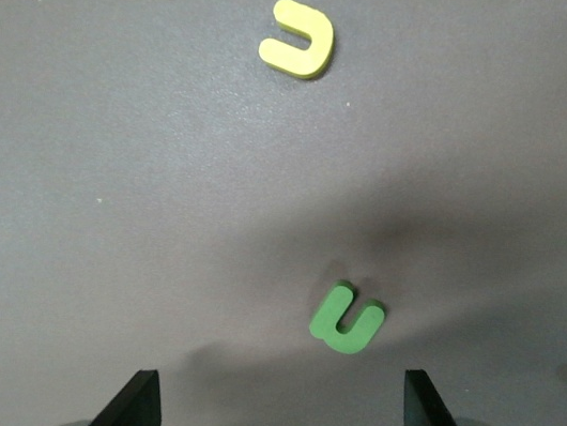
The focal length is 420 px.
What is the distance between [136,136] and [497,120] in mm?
139

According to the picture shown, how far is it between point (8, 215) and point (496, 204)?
19.9 centimetres

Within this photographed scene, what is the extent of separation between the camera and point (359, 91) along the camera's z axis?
155 millimetres

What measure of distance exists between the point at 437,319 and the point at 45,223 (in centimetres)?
16.7

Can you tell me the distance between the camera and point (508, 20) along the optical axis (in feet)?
0.474

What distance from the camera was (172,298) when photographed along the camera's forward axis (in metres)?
0.175

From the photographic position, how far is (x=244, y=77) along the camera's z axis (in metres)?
0.160

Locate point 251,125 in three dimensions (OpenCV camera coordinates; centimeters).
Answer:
(-1.2, -3.4, 16.2)

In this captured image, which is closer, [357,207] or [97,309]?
[357,207]

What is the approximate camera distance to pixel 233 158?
6.49 inches

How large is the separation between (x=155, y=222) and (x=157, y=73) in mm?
59

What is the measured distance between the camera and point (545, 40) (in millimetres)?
143

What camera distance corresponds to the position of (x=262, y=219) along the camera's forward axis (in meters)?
0.166

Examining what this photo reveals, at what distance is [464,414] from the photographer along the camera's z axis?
16.5 cm

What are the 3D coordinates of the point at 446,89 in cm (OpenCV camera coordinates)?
(6.0, -4.6, 15.0)

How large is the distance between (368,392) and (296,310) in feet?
0.151

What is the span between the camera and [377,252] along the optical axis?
162 mm

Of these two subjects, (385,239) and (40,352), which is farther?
(40,352)

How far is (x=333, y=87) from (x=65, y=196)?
0.118 m

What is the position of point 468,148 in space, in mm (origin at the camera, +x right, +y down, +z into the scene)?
(69, -24, 152)
